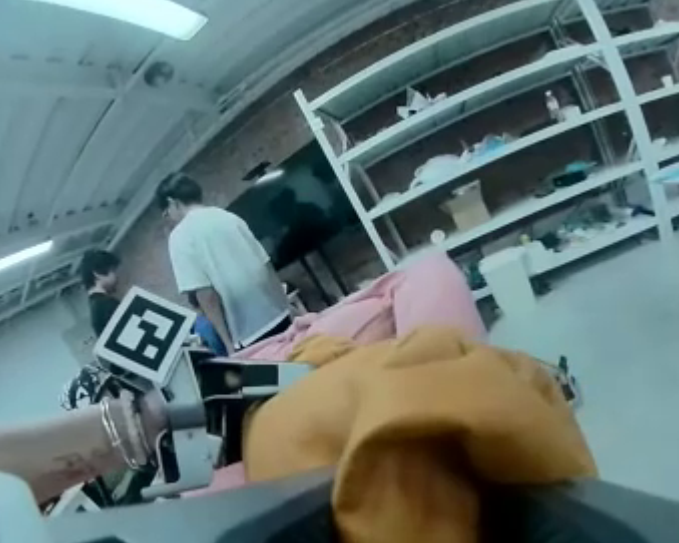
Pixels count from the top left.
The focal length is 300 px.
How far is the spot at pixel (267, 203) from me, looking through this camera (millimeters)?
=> 2521 mm
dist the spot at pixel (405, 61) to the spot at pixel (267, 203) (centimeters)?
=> 144.9 cm
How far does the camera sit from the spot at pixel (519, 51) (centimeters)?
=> 187.3 cm
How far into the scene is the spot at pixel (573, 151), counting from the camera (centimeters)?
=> 188.6 cm
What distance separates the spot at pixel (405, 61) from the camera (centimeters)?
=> 177.7 cm
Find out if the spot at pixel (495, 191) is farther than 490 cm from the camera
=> No
